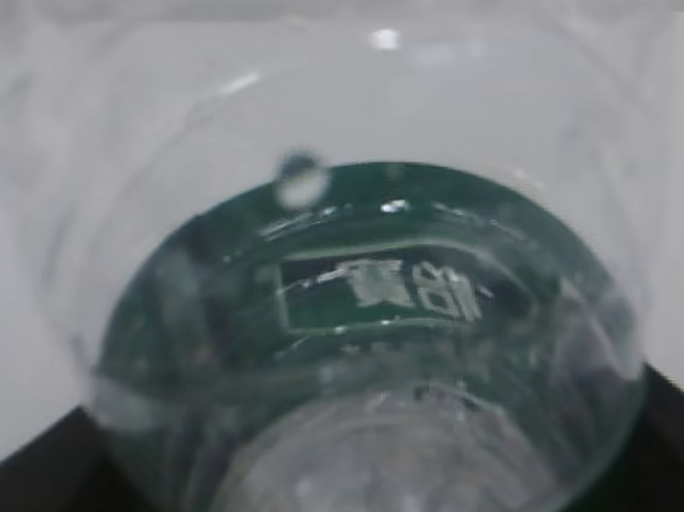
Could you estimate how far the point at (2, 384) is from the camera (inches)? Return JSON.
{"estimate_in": 7.9}
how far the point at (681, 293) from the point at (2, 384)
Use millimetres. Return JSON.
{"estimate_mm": 177}
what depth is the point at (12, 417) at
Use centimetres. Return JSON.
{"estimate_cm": 19.2}
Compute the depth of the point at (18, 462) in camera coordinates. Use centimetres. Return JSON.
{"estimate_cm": 8.2}
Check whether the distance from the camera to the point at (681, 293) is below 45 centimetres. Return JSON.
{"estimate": true}
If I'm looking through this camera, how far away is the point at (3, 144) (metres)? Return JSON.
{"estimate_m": 0.308}
